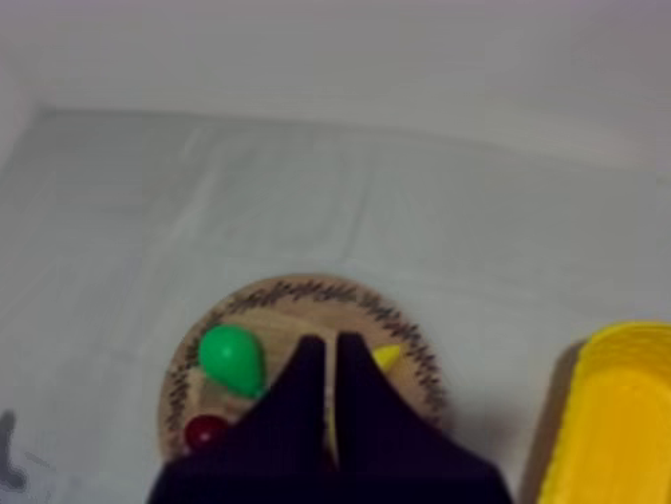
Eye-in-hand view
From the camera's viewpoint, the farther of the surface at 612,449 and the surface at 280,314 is the surface at 280,314.
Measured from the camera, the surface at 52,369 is 23.0 in away.
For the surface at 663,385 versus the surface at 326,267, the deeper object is the surface at 326,267.
